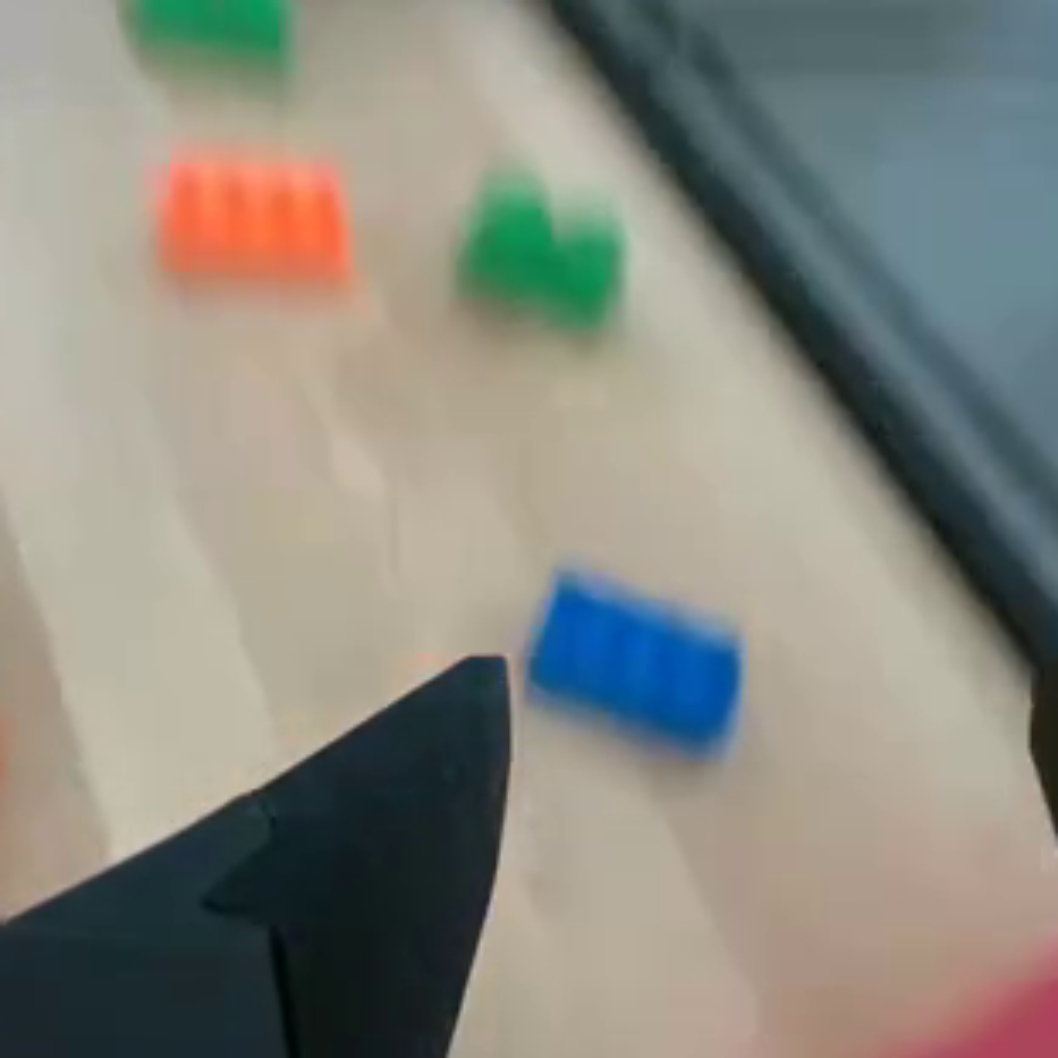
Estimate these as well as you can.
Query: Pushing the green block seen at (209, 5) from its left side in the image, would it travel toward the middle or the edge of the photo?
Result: The middle.
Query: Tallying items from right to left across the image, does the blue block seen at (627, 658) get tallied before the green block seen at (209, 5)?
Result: Yes.
